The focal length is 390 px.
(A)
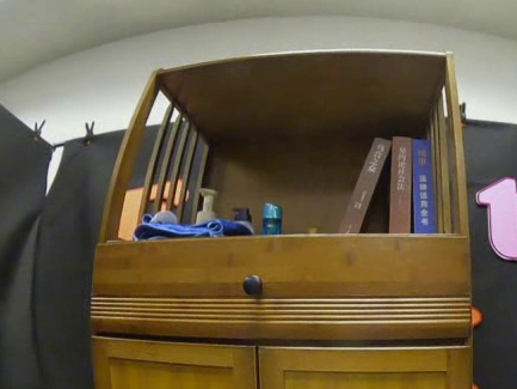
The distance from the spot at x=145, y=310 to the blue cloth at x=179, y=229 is 17.2cm.
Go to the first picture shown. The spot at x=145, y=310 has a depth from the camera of 52.6cm.
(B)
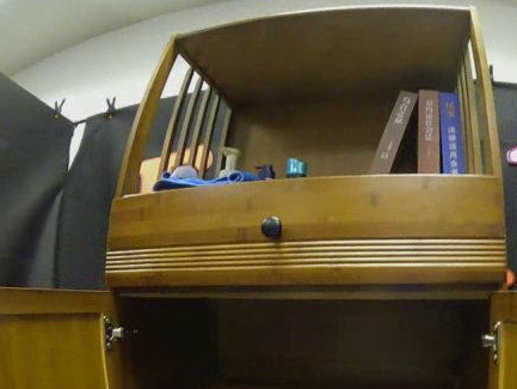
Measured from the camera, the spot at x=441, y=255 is 40.0cm away.
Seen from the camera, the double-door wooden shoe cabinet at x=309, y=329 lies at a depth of 80.7cm.
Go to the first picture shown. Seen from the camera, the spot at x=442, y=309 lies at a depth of 41.8cm.
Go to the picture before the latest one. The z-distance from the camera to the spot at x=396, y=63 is 73.4cm.
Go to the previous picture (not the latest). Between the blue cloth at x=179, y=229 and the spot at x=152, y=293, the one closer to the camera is the spot at x=152, y=293.
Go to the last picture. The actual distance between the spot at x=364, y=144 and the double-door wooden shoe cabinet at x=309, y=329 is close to 52.7cm.
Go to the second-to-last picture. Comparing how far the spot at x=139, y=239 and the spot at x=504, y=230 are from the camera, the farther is the spot at x=504, y=230.
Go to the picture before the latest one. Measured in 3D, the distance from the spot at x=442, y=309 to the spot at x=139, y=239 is 46.8cm.
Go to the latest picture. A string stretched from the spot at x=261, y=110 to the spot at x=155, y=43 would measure 124.7cm.
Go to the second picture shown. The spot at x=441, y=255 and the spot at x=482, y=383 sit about 22.8cm from each other.
